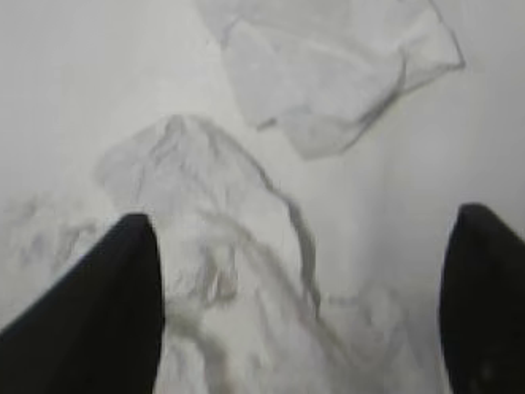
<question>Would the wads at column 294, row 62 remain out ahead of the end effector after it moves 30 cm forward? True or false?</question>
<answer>false</answer>
